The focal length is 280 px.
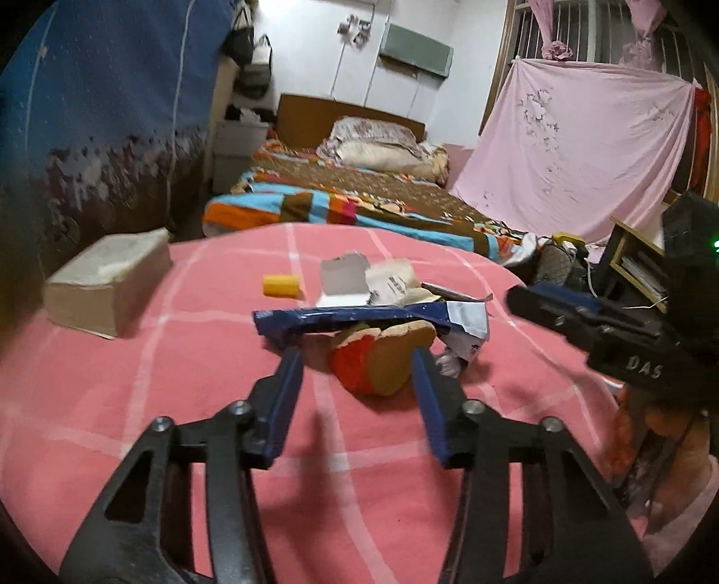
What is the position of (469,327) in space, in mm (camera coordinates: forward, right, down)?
(156, 70, 25)

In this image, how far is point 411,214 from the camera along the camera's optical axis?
1000mm

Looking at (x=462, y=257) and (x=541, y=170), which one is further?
(x=541, y=170)

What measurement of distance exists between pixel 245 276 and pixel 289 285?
4.5 centimetres

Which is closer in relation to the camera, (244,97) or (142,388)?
(142,388)

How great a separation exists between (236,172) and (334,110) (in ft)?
3.34

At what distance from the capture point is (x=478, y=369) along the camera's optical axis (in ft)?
0.58

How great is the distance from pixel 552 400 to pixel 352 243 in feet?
0.86

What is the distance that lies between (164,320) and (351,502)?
0.521 feet

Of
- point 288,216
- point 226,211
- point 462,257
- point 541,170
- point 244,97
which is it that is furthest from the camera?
point 244,97

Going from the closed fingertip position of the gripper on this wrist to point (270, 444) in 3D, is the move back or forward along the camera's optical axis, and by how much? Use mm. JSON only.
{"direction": "back", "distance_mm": 67}

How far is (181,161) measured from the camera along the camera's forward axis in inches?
40.67

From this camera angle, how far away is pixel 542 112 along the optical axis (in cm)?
110.8

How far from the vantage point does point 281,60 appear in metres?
1.78

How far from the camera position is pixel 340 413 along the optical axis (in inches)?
5.20

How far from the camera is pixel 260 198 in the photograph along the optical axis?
0.61 meters

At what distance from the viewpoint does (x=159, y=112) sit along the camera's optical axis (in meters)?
0.67

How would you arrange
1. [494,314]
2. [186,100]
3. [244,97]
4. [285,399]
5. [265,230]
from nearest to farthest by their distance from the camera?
[285,399] < [494,314] < [265,230] < [186,100] < [244,97]

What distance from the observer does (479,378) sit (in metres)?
0.17

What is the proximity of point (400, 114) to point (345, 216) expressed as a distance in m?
2.24

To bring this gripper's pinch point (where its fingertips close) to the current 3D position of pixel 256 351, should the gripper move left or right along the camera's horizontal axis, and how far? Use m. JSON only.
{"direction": "left", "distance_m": 0.058}

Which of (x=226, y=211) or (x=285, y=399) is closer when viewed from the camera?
(x=285, y=399)

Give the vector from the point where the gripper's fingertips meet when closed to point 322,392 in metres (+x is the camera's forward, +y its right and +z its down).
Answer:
(0.010, -0.017, 0.022)

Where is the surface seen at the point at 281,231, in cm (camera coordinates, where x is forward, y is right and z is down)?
(31.8, -8.6, -6.6)

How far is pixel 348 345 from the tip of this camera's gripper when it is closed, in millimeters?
9

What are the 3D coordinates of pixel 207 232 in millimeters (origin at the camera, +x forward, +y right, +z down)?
(555, -330, -122)

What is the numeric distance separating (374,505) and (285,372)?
0.07 meters
